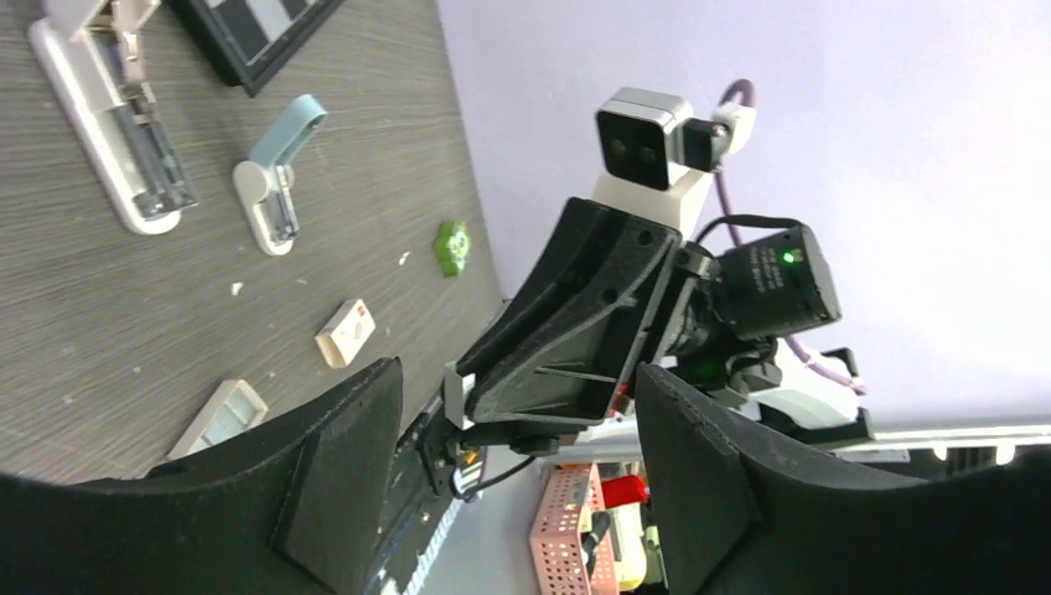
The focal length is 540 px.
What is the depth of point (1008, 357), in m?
0.760
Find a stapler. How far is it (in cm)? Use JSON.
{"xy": [264, 179], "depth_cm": 34.3}
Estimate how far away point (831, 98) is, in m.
0.696
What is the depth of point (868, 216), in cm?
73.4
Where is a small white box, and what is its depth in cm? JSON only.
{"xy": [341, 340], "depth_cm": 41.2}
